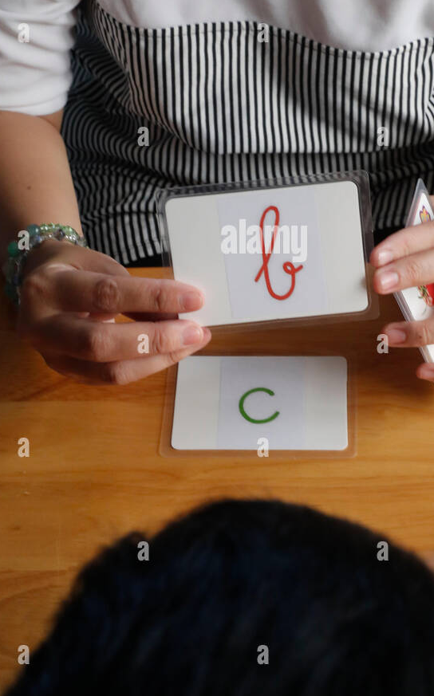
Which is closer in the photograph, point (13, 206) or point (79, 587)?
point (79, 587)

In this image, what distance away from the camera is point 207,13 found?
3.33 feet

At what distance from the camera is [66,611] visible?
81cm

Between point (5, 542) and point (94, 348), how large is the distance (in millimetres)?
192

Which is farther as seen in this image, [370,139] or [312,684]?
[370,139]

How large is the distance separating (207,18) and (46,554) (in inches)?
23.7

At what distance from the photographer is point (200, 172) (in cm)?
115

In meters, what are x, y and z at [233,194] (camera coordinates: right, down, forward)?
(0.02, -0.14, 0.85)

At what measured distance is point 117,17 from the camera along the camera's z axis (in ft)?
3.35

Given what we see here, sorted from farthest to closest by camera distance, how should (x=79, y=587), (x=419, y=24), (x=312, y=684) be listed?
(x=419, y=24) → (x=79, y=587) → (x=312, y=684)

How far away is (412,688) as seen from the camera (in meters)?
0.70

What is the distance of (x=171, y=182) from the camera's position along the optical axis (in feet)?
3.87

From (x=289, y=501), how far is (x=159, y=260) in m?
0.46

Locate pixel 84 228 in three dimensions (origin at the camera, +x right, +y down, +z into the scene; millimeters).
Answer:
(-181, -164, 1251)

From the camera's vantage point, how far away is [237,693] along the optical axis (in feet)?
2.27

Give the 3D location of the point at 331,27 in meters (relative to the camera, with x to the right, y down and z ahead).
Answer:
(0.13, -0.36, 1.00)

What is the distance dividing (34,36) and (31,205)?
0.67 feet

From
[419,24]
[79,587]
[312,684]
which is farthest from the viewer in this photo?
[419,24]

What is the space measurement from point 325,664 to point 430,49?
695 millimetres

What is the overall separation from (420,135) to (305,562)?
0.59 m

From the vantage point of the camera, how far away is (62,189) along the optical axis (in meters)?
1.08

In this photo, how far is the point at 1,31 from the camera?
3.41 ft

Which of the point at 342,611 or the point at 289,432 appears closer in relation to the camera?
the point at 342,611
